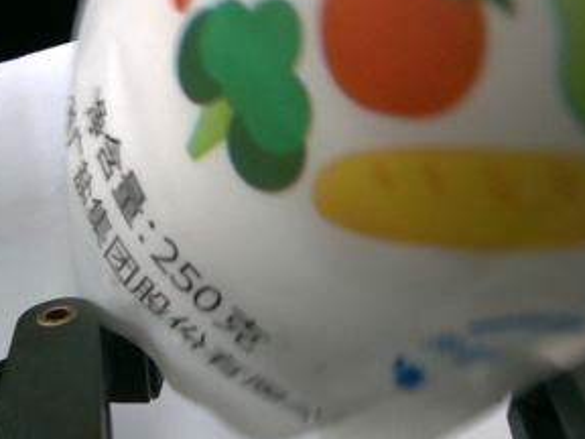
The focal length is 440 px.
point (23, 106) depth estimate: 24.5 cm
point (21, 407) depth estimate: 5.6 cm
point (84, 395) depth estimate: 5.8 cm
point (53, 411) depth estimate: 5.6 cm
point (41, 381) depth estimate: 6.0 cm
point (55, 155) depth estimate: 21.6 cm
